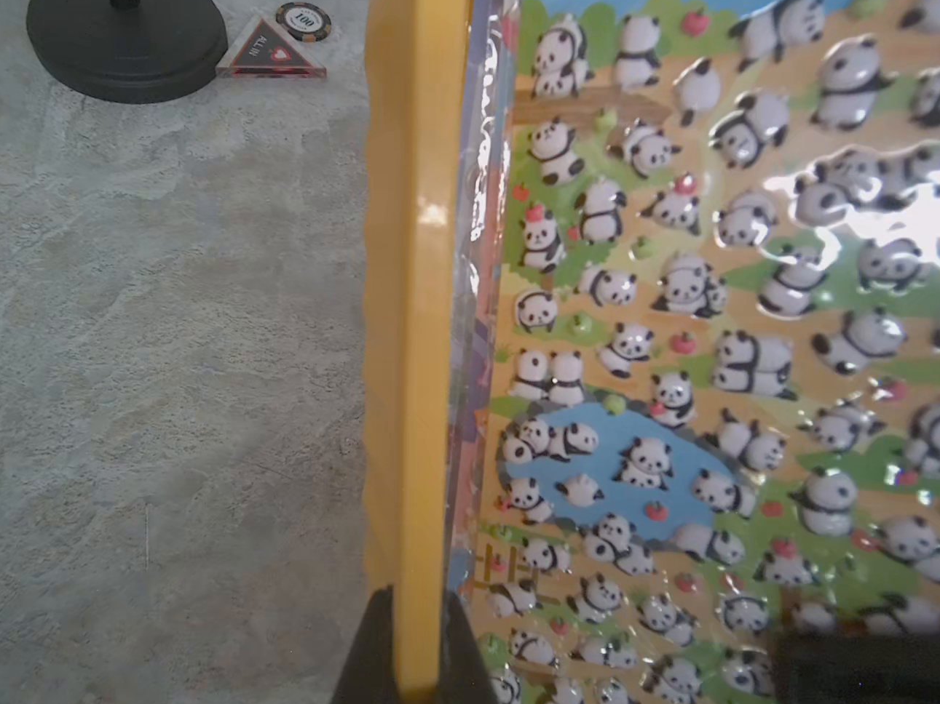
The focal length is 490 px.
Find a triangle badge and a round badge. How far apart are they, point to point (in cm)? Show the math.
Triangle badge: pixel (263, 54), depth ≈ 31.8 cm
Round badge: pixel (302, 17), depth ≈ 34.4 cm
Gap across the image ≈ 4.2 cm
Depth gap = 34.4 − 31.8 = 2.6 cm
Total distance = √(gap across the image² + depth gap²) = √(4.2² + 2.6²) = 4.9 cm
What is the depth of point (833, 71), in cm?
10.5
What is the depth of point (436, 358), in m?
0.07
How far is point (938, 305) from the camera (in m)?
0.11
